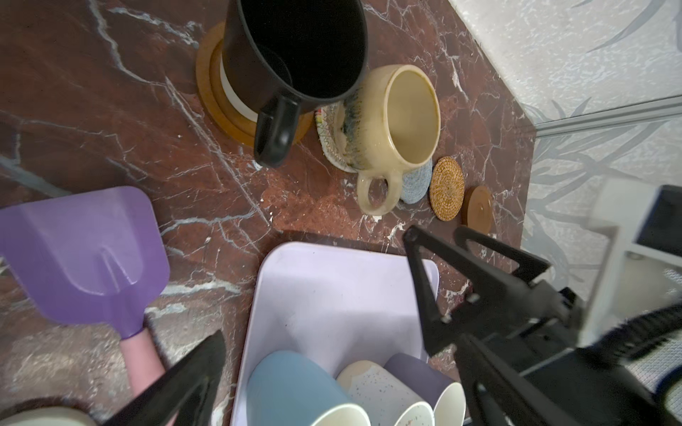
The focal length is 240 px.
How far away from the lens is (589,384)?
130 millimetres

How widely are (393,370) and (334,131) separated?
312mm

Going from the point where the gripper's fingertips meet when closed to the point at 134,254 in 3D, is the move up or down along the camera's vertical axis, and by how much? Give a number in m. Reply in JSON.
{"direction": "up", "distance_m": 0.023}

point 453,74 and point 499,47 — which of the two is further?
point 499,47

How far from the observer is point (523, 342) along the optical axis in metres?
0.135

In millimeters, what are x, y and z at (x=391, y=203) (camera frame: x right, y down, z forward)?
(51, -8, 237)

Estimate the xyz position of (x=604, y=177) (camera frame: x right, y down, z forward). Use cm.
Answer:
(68.5, -8.5, 61.9)

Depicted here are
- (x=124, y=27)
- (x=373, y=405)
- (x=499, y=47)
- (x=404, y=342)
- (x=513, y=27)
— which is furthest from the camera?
(x=499, y=47)

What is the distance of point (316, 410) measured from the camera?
0.169m

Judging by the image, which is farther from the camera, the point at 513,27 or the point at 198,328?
the point at 513,27

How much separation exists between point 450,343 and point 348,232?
180 mm

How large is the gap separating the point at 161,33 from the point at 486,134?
0.559 metres

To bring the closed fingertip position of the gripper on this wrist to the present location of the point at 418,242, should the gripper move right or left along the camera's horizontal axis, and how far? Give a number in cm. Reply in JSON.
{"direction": "right", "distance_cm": 5.8}

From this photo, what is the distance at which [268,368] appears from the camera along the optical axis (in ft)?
0.729

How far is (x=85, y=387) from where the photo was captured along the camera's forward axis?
16.9 centimetres

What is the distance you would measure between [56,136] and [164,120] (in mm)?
62

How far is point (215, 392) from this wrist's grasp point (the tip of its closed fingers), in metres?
0.047

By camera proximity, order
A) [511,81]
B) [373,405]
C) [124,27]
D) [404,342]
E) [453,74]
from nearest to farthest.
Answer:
[124,27] → [373,405] → [404,342] → [453,74] → [511,81]

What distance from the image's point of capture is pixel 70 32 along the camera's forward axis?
16.0 centimetres

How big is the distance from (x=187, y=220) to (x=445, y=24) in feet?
1.573

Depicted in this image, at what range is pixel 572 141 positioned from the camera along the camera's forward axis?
0.684m

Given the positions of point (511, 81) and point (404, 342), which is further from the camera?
point (511, 81)

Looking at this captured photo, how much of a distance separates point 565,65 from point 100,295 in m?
0.842

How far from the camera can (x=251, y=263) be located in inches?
9.28

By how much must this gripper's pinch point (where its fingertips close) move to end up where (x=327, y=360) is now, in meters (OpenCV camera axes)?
(-0.015, 0.117, 0.198)

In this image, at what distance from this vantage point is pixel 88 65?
165 millimetres

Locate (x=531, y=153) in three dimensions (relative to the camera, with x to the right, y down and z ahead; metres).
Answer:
(0.541, -0.155, 0.677)
